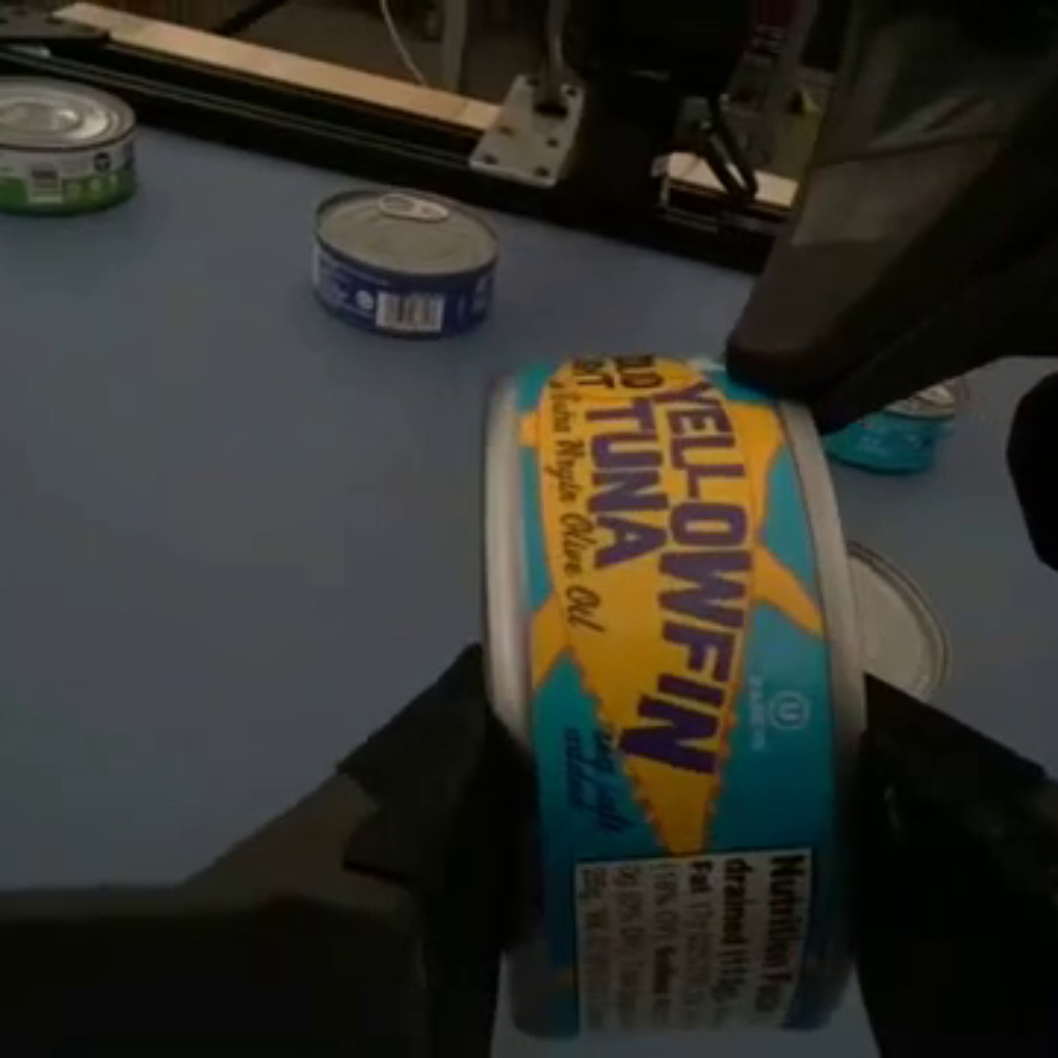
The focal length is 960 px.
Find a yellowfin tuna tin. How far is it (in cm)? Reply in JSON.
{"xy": [674, 650], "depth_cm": 8.9}
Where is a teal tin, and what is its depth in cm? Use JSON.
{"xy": [889, 442], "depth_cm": 41.7}
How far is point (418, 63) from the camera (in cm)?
293.3
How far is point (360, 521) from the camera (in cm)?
33.3
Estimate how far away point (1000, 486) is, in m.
0.444
